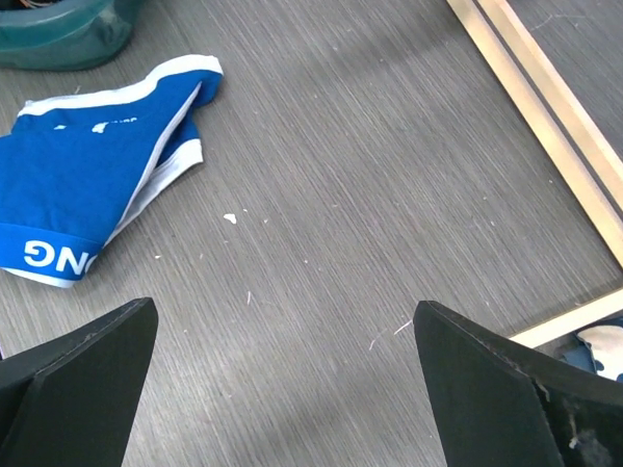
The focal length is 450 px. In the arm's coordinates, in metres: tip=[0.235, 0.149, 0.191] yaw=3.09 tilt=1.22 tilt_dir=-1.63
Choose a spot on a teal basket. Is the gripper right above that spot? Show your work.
Teal basket: pixel (61, 36)
Going straight down, the gripper lands at: (277, 367)
Error right in the picture ≈ -0.159 m
Error up in the picture ≈ 0.224 m
Picture right, in the arm's axes = (cos(yaw), sin(yaw)) = (cos(3.09), sin(3.09)) = (-0.999, 0.052)
Picture up, in the arm's axes = (-sin(yaw), cos(yaw)) = (-0.052, -0.999)
Move = error right × picture right + error up × picture up = -0.159 × (-0.999, 0.052) + 0.224 × (-0.052, -0.999) = (0.147, -0.232) m
New position = tip + move = (0.235, 0.149) + (0.147, -0.232) = (0.382, -0.083) m
Distance to move = √(0.147² + (-0.232)²) = 0.275 m
Lined up (within 0.02 m)? 0.275 ≥ 0.02, so no
